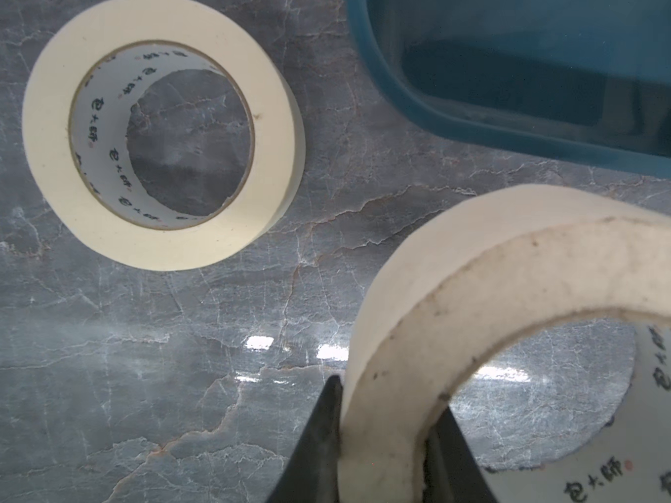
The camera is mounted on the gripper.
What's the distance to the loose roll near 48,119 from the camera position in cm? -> 14.4 cm.
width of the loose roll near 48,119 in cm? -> 11.6 cm.
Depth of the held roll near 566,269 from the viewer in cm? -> 6.6 cm.
